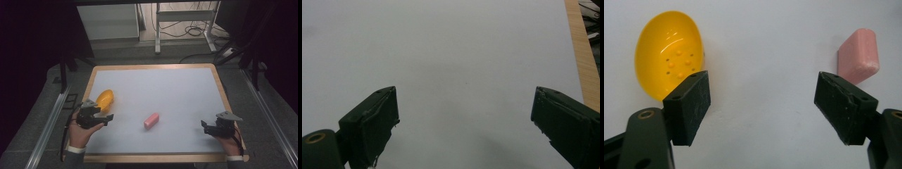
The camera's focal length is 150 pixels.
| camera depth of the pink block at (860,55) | 21 centimeters |
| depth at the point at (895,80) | 26 centimeters |
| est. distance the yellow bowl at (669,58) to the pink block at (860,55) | 26 centimeters |
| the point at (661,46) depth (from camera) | 20 centimeters |
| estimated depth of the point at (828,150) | 20 centimeters |
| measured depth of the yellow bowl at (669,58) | 20 centimeters |
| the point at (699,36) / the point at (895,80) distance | 32 centimeters |
